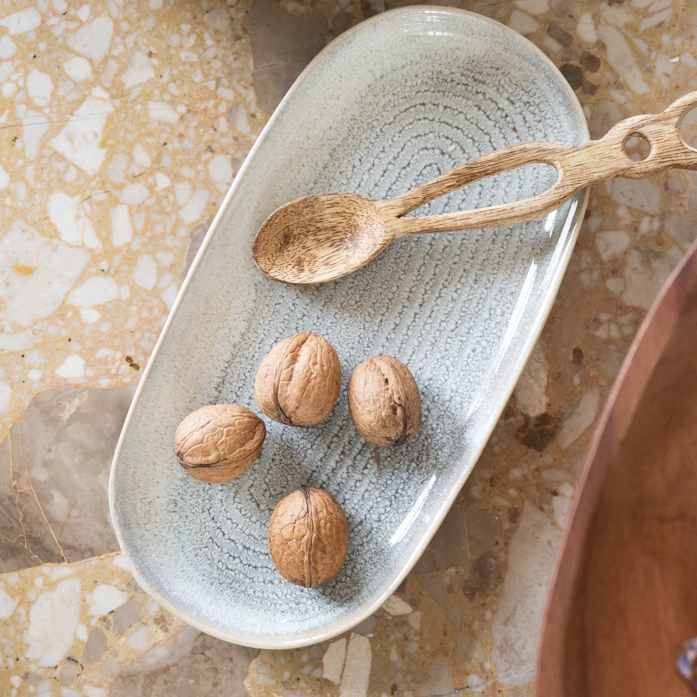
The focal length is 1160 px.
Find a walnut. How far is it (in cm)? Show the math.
Pixel: (308, 536)
Edges: (308, 486), (308, 587)
Size in the image = 587 − 486 = 101 px
True size ≈ 4.0 cm
Depth = focal length × true size / size in the image = 1160 × 4.0 / 101 = 45.9 cm
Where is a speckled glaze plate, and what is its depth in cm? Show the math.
Pixel: (378, 307)
Edges: (204, 629), (494, 22)
Size in the image = √((494 − 204)² + (629 − 22)²) = 673 px
True size ≈ 28.3 cm
Depth = focal length × true size / size in the image = 1160 × 28.3 / 673 = 48.8 cm
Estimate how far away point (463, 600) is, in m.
0.498
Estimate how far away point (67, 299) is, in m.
0.504
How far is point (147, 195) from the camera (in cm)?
50.0
